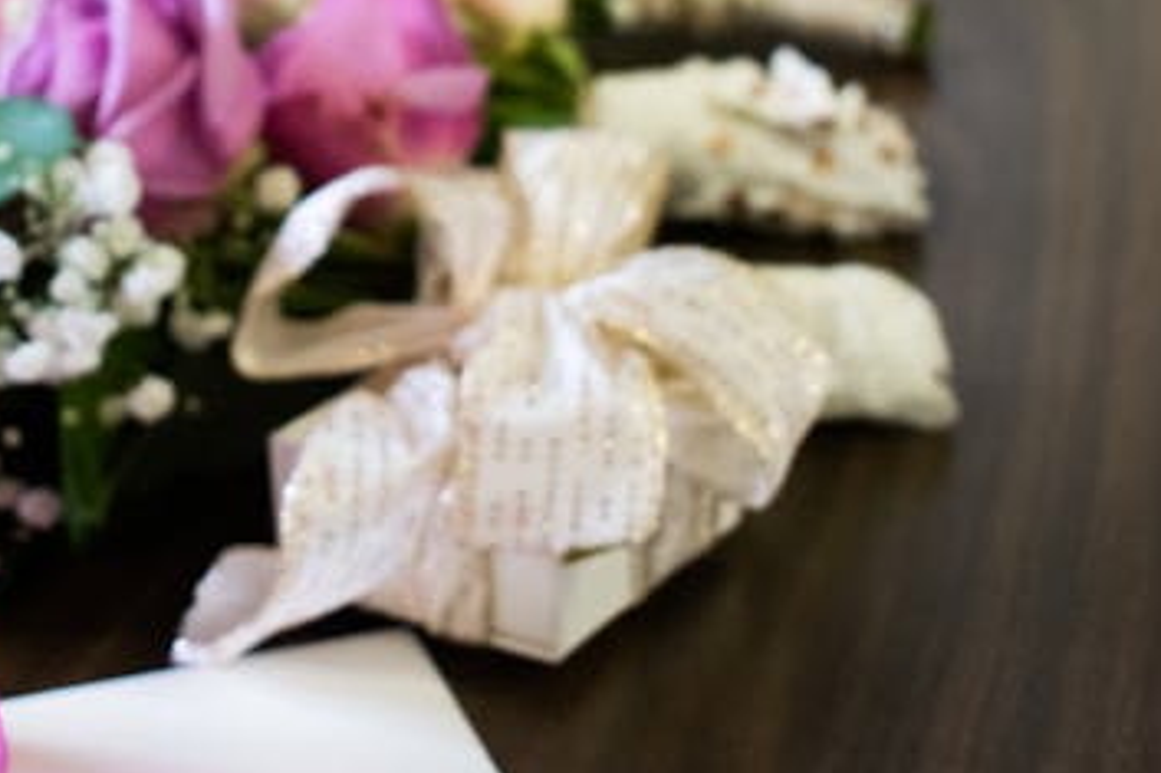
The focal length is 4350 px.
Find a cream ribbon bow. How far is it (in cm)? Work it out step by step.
Location: (504, 393)
Endpoints: (175, 649), (741, 268)
Size in pixels = sqrt((741 - 175)**2 + (649 - 268)**2) = 682 px
True size ~ 13.9 cm
Depth = focal length * true size / size in pixels = 4350 * 13.9 / 682 = 88.7 cm
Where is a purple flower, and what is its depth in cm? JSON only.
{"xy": [146, 57], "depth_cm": 93.0}
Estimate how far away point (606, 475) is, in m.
0.868
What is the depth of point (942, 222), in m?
1.090
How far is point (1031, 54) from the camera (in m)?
1.231
